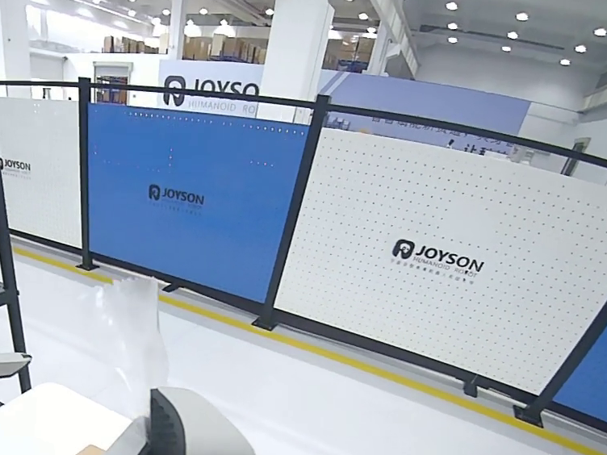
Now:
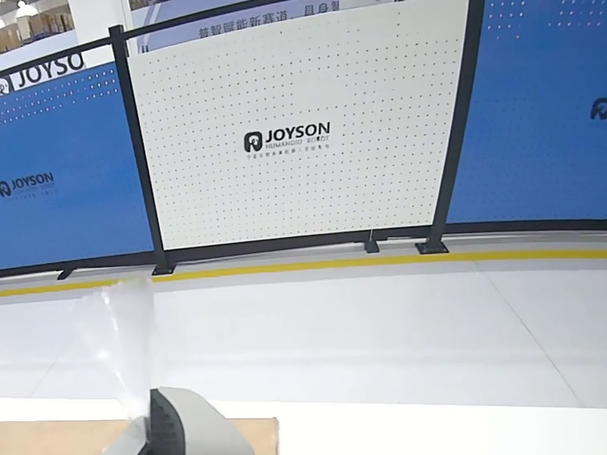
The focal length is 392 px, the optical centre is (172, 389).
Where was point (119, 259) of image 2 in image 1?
[226, 296]
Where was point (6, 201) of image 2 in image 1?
[151, 204]
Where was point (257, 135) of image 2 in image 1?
[410, 244]
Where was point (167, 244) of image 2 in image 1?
[278, 304]
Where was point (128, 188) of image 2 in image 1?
[265, 239]
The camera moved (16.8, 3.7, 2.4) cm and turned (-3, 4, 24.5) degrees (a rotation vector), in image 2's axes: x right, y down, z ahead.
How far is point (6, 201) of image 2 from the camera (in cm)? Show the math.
Same point in image 1: (151, 204)
Lens distortion: too large to triangulate
Depth ~ 202.6 cm
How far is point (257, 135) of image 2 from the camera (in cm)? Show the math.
Same point in image 1: (410, 244)
Lens distortion: too large to triangulate
Depth ~ 158.9 cm
